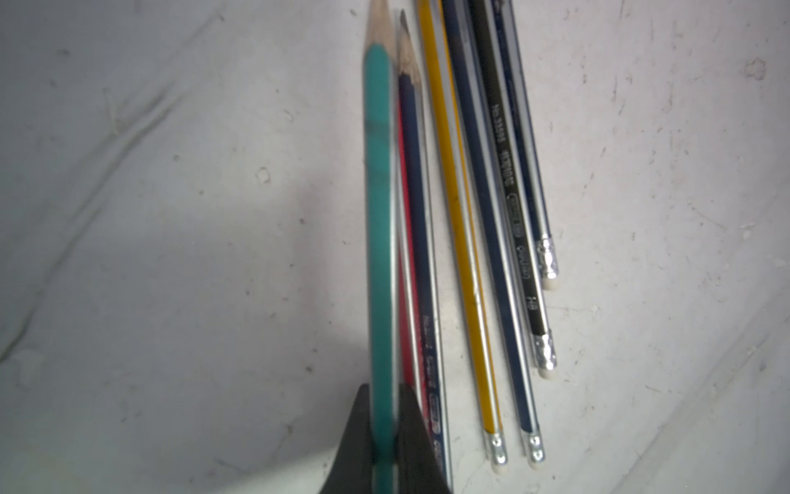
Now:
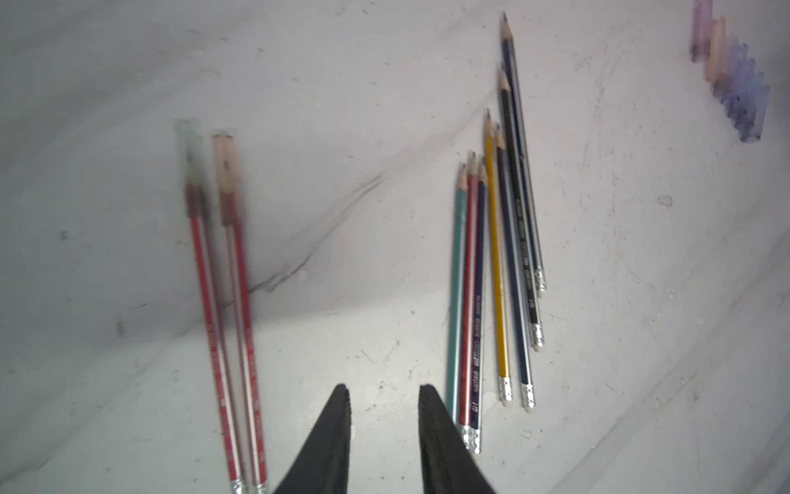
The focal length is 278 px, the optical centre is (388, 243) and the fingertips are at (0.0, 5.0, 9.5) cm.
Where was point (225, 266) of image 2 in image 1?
out of view
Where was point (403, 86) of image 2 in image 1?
out of view
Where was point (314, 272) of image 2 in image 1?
[52, 347]
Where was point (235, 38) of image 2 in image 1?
out of view
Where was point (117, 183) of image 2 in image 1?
out of view
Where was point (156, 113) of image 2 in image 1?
out of view
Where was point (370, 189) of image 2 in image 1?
[144, 132]
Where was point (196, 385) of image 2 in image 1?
out of view
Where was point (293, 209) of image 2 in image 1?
out of view
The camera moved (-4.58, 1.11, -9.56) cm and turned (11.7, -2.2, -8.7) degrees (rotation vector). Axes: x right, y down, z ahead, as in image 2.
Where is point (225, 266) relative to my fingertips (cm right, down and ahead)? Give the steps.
Match in image 1: out of view, so can't triangulate
Depth ≈ 15.7 cm
Right of the camera = (x - centre x) · depth / focal length = (225 - 388) · 15.7 / 278 = -9.2 cm
Down from the camera = (y - centre y) · depth / focal length = (266 - 243) · 15.7 / 278 = 1.3 cm
From the fingertips = (right, down, depth) - fingertips = (-9.2, 1.3, 15.7) - (0.0, 5.0, 9.5) = (-9.2, -3.7, 6.2) cm
Would closing now pinch that exact spot? no
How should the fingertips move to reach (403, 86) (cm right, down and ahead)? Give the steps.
Match in image 1: out of view, so can't triangulate
Depth ≈ 18.1 cm
Right of the camera ≈ 1.0 cm
Down from the camera ≈ -9.6 cm
From the fingertips = (right, down, depth) - fingertips = (1.0, -9.6, 18.1) - (0.0, 5.0, 9.5) = (1.0, -14.6, 8.6) cm
Would closing now pinch that exact spot? no
